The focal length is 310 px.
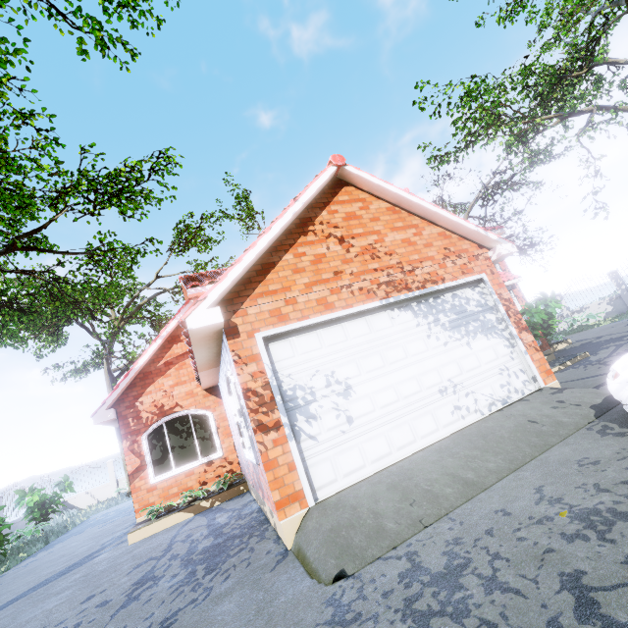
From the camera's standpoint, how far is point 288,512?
4.20 metres

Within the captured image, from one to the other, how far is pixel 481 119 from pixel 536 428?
13.3 meters

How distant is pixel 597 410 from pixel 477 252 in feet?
12.1

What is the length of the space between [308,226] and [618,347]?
10.0 metres

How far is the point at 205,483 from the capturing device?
29.9ft

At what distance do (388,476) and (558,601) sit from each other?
262cm

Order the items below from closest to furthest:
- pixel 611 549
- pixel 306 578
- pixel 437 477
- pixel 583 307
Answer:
pixel 611 549 < pixel 306 578 < pixel 437 477 < pixel 583 307

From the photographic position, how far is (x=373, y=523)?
142 inches

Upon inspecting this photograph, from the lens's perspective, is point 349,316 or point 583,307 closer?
point 349,316

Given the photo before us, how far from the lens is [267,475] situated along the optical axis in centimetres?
428

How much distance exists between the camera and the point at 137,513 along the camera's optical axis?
845 cm

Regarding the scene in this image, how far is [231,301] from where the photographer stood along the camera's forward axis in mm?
4988

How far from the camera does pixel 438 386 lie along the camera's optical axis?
5.66 m

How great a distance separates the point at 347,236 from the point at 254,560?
535 cm

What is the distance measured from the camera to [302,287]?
17.9 feet

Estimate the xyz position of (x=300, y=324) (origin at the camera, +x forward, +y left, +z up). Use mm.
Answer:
(5164, 218, -169)

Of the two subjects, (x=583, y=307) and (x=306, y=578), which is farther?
(x=583, y=307)

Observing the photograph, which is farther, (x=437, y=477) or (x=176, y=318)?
(x=176, y=318)

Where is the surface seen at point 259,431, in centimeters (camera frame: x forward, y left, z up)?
(444, 77, -166)

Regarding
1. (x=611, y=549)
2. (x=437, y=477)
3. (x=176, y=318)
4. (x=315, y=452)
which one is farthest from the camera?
(x=176, y=318)

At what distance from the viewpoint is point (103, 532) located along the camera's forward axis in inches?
412

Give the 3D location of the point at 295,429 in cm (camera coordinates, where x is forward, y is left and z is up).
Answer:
(470, 27, -173)

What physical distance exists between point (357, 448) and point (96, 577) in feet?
18.5
